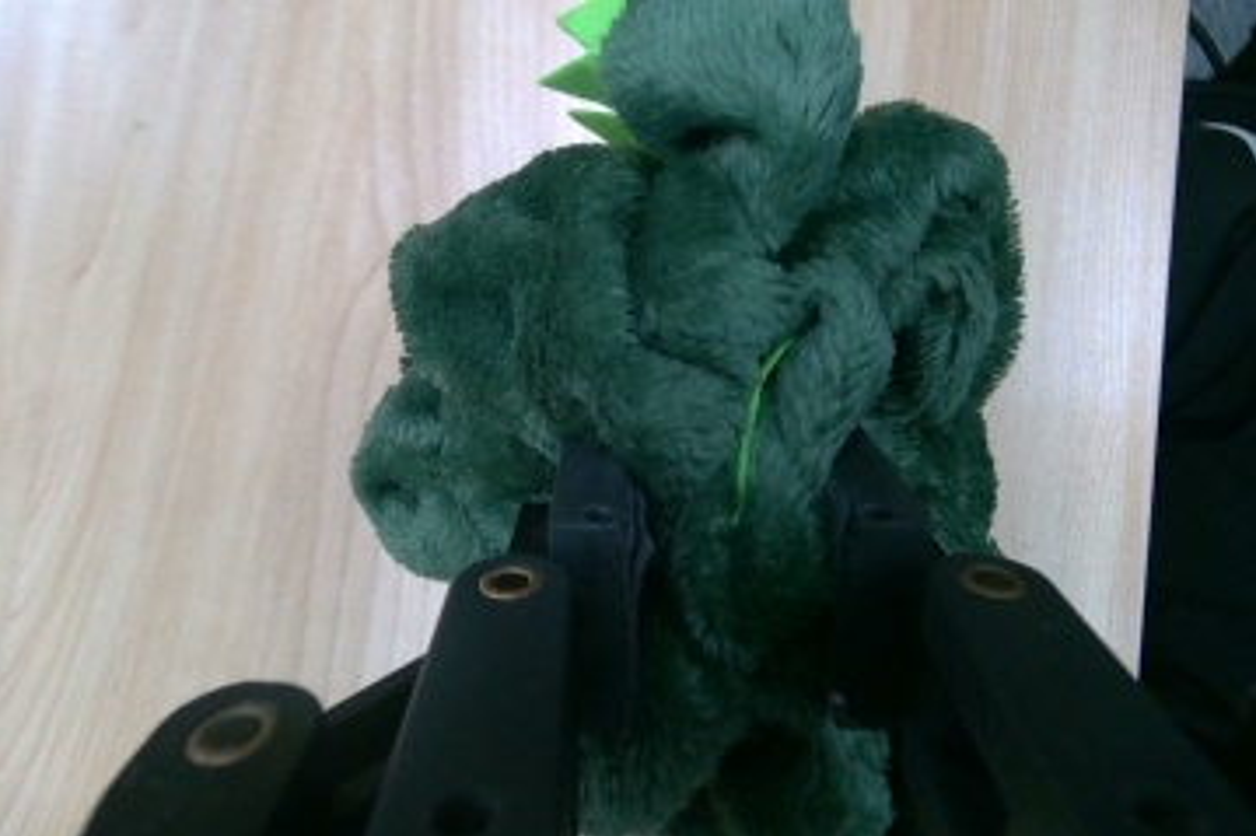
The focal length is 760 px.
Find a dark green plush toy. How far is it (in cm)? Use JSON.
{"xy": [711, 295], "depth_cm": 7.6}
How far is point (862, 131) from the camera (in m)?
0.087
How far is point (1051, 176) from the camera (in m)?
0.239
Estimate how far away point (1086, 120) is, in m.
0.239
